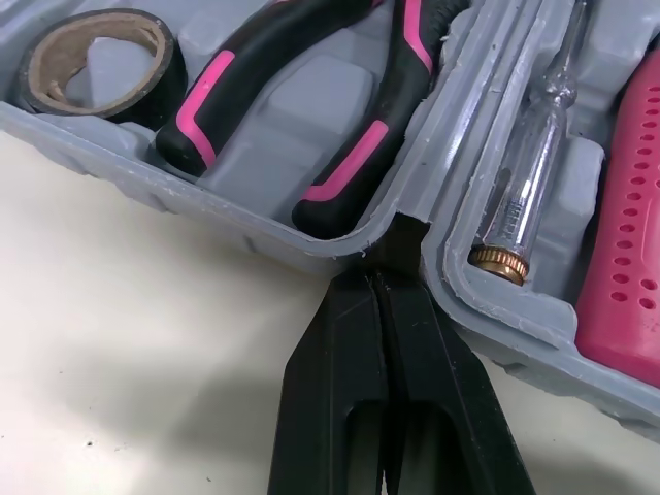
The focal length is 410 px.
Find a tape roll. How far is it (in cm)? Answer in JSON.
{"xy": [99, 61], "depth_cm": 11.3}
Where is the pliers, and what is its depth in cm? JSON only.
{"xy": [355, 165], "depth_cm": 9.4}
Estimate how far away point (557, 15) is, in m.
0.120
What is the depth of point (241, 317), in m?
0.096
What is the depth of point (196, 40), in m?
0.116
